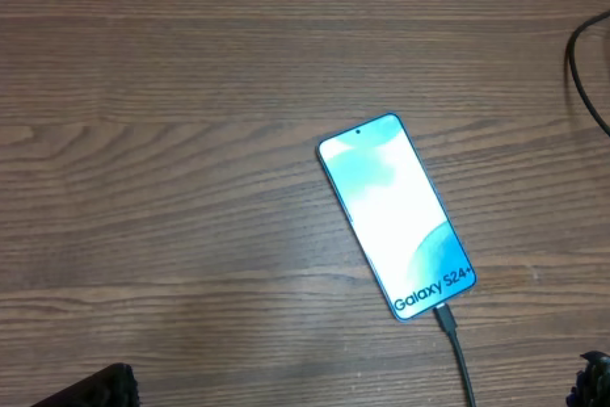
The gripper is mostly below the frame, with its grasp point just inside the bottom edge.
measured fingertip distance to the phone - 26.0 centimetres
